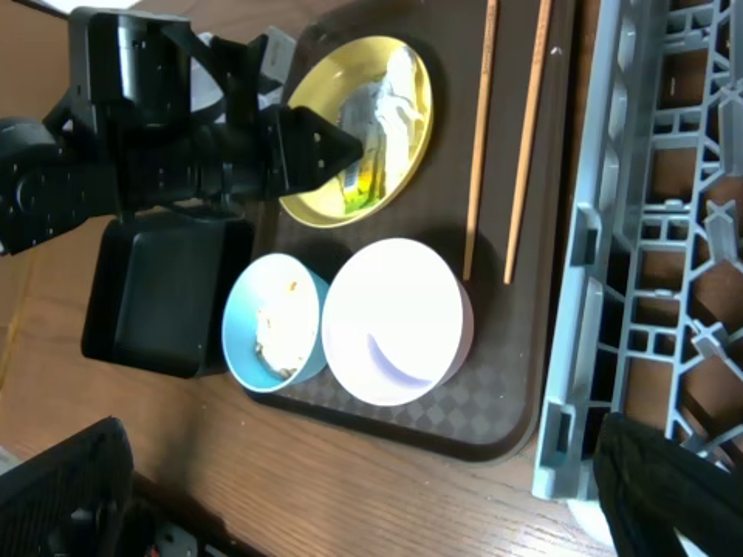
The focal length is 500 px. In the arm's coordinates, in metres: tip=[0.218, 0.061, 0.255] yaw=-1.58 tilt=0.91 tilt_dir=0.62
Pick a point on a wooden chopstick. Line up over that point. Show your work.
Wooden chopstick: pixel (531, 109)
Going straight down, the gripper lands at: (623, 429)
Offset right in the picture ≈ -0.032 m
Offset up in the picture ≈ 0.225 m
Picture right, in the arm's axes = (cos(yaw), sin(yaw)) = (cos(-1.58), sin(-1.58)) = (-0.009, -1.000)
Picture up, in the arm's axes = (-sin(yaw), cos(yaw)) = (1.000, -0.009)
Move = offset right × picture right + offset up × picture up = -0.032 × (-0.009, -1.000) + 0.225 × (1.000, -0.009) = (0.225, 0.030) m
New position = tip + move = (0.218, 0.061) + (0.225, 0.030) = (0.443, 0.091) m
Distance to move = √(0.225² + 0.030²) = 0.227 m
Lined up before the move (within 0.02 m)? 0.227 ≥ 0.02, so no
